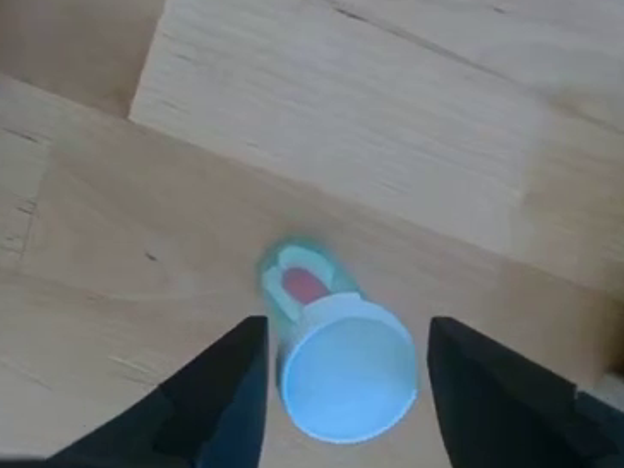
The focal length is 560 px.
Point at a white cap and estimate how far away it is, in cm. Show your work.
Location: (348, 388)
Edge pixels: (348, 294), (348, 443)
Span in the image = 443 - 294 = 149 px
True span: about 2.7 cm
Depth = focal length * true span / span in the image = 560 * 2.7 / 149 = 10.1 cm
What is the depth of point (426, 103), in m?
0.15
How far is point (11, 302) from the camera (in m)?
0.15
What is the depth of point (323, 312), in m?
0.10
